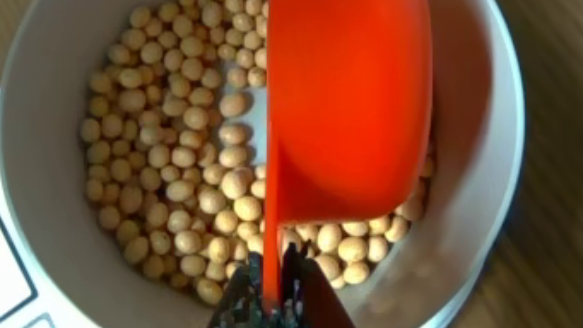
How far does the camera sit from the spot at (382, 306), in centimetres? 13.5
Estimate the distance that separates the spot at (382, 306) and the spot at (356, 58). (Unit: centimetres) 6.5
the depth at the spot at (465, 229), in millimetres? 126
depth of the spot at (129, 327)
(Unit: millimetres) 127
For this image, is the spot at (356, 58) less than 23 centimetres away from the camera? Yes
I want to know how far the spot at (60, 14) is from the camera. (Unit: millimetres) 136
